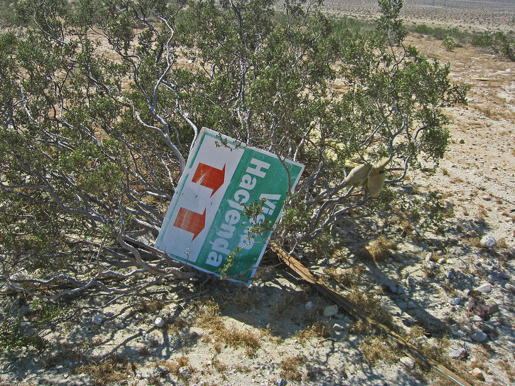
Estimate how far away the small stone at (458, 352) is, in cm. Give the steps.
Opposite edges: (447, 353), (467, 353)
Physical size: about 28.3 cm
Size in pixels = 467 - 447 = 20 px
Focal length: about 390 px
Depth = focal length * physical size / size in pixels = 390 * 28.3 / 20 = 551.9 cm
